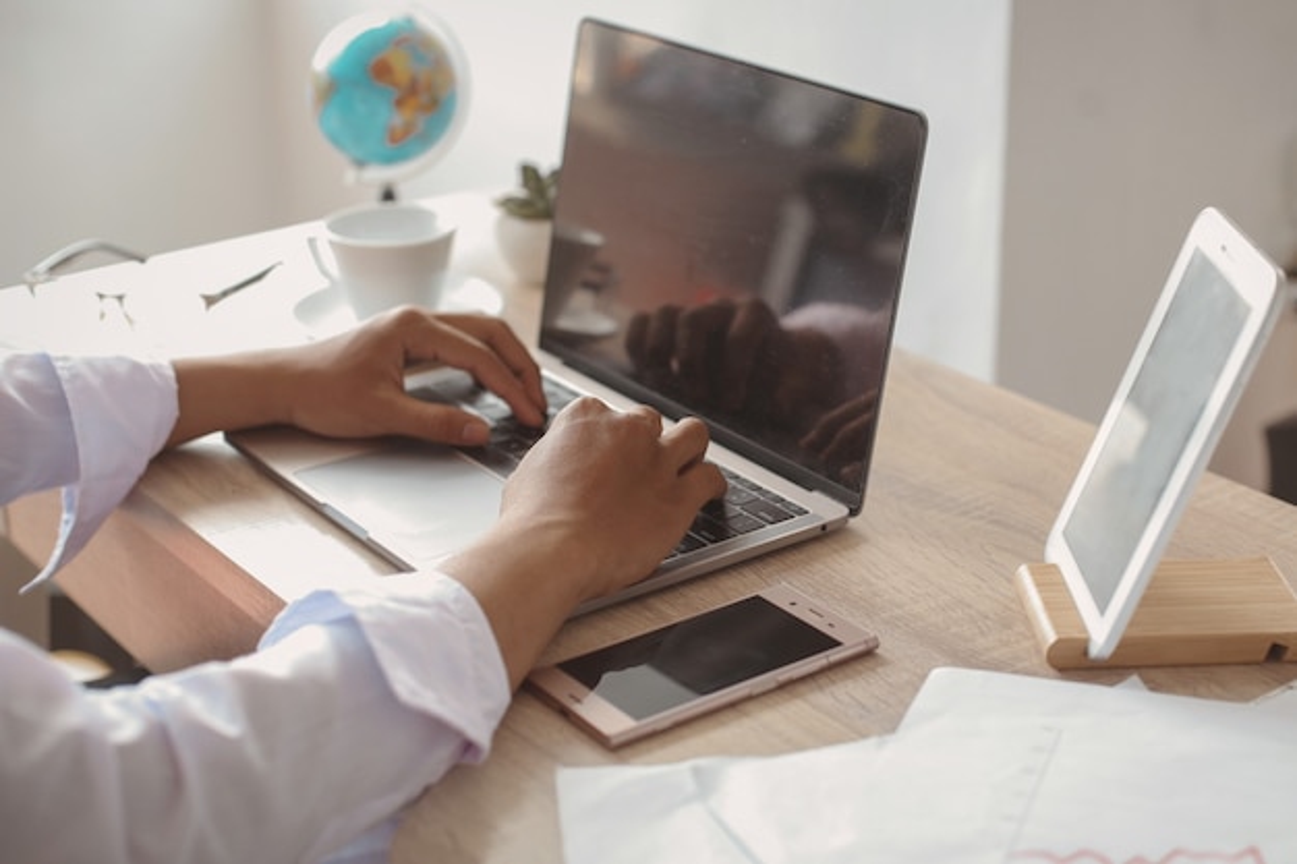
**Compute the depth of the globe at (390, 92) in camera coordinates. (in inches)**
65.5 inches

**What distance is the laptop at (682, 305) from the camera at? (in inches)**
49.5 inches

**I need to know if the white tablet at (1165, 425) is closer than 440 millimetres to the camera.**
No

